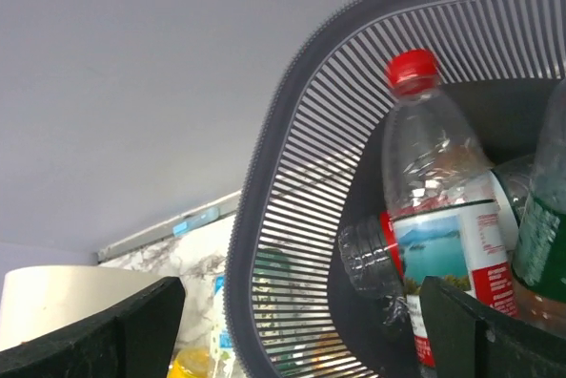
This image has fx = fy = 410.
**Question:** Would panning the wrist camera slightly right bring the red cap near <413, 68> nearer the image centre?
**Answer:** yes

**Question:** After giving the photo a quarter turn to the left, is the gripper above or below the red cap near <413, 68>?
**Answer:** below

